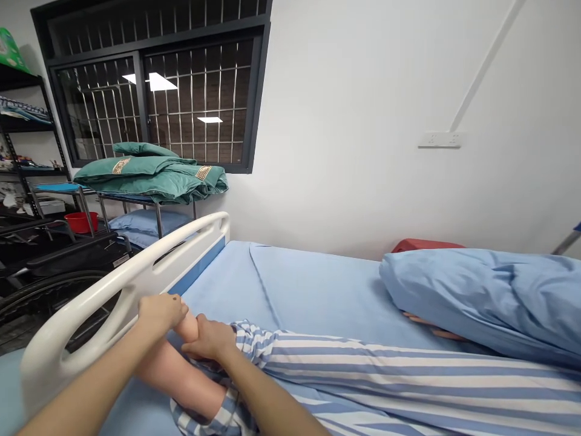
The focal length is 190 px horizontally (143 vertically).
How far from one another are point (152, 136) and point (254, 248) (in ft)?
4.817

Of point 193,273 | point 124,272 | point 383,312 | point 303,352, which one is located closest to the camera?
point 124,272

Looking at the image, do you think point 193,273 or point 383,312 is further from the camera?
point 383,312

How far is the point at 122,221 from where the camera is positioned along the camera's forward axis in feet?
3.700

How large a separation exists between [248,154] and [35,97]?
6.021ft

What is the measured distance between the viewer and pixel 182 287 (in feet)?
1.744

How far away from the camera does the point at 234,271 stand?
73.6 centimetres

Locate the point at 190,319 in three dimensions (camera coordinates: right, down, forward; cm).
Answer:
(-22.0, 30.9, 38.2)

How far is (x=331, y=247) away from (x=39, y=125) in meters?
2.673

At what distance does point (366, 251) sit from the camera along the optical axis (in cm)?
158.0

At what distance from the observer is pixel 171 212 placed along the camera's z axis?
4.130 feet

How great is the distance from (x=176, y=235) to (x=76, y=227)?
1.716 metres

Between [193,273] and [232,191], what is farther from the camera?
[232,191]

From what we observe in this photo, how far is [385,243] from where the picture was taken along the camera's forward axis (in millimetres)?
1585

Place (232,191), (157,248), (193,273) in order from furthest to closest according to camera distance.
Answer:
(232,191) → (193,273) → (157,248)

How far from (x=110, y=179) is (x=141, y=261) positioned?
1.025 m

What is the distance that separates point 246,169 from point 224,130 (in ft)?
3.138

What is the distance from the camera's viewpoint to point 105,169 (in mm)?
828

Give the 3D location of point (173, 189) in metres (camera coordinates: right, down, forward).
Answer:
(-0.540, -0.181, 0.772)

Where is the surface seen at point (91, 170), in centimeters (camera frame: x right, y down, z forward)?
(-118.1, -39.8, 81.7)

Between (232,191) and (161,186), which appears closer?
(161,186)

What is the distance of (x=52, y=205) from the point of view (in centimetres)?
114.9

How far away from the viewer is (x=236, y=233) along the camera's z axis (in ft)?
4.939
